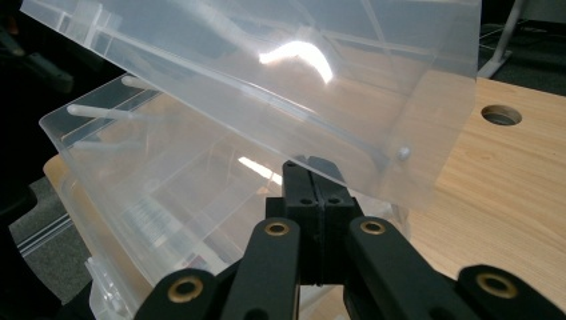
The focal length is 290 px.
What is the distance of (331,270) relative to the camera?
0.082m

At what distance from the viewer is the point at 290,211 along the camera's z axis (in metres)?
0.081

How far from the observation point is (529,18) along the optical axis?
146.8 centimetres

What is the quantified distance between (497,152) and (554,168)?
0.058 m

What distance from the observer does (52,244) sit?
1253 mm

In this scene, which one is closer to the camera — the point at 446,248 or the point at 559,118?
the point at 446,248

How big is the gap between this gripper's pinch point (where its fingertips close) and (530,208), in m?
0.329

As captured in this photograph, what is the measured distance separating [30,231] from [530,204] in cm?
177.9

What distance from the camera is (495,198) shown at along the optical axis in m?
0.326

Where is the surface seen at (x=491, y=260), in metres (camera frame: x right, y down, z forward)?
(0.204, 0.097, 0.279)

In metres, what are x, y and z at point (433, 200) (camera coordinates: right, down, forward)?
(0.176, 0.046, 0.335)

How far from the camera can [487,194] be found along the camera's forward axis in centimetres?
33.1

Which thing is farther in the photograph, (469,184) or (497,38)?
(497,38)

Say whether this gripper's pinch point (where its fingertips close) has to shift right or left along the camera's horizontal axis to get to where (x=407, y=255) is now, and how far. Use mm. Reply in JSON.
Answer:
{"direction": "right", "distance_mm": 18}

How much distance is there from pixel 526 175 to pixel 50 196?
1.863m

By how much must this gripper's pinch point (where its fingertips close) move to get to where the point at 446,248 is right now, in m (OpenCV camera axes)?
(0.159, 0.082, 0.182)

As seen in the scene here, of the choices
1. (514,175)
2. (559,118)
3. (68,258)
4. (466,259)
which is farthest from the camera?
(68,258)

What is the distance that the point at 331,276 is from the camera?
82mm

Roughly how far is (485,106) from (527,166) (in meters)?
0.124

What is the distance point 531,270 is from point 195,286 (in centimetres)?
33.7

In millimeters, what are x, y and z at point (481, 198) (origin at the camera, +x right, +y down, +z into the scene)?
(228, 43, 329)

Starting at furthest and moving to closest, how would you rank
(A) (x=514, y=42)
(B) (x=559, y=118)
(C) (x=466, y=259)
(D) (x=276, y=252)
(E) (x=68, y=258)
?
(A) (x=514, y=42), (E) (x=68, y=258), (B) (x=559, y=118), (C) (x=466, y=259), (D) (x=276, y=252)

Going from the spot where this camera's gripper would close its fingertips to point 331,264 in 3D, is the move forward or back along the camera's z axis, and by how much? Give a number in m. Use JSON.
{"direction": "back", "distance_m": 0.030}

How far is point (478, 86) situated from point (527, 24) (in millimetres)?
1999

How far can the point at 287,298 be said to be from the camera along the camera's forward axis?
5.1 cm

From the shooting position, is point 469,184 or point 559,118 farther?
point 559,118

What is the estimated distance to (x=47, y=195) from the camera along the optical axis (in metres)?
1.478
